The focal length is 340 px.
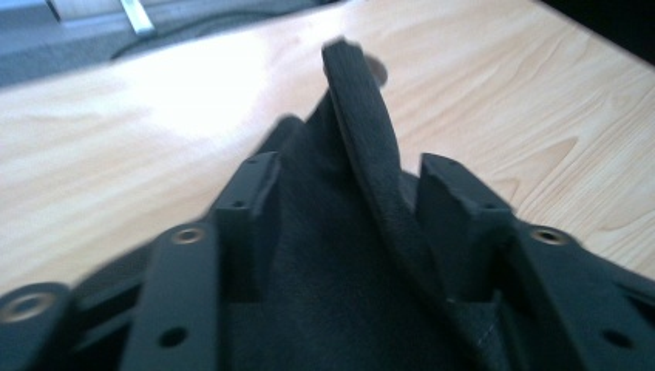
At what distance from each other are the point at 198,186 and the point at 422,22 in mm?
247

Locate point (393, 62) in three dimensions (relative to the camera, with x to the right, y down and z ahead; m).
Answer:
(0.053, -0.096, 0.263)

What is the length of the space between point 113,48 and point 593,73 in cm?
136.6

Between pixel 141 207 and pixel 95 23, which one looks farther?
pixel 95 23

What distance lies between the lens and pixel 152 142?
0.195 m

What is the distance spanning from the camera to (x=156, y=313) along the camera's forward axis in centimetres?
5.3

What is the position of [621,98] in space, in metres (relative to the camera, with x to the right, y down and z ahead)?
(0.240, -0.070, 0.269)

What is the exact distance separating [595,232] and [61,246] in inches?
11.15

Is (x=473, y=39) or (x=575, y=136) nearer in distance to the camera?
(x=575, y=136)

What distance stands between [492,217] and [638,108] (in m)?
0.290

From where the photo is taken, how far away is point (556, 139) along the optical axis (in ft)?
0.763

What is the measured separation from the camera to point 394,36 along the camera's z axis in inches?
11.20

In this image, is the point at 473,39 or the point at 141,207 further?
the point at 473,39

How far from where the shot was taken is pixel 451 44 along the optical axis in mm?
287

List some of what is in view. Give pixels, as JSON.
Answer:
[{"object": "thick dark band", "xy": [363, 116]}]

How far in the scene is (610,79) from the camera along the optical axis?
0.926ft

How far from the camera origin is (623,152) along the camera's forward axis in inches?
9.14

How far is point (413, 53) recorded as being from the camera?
273 mm
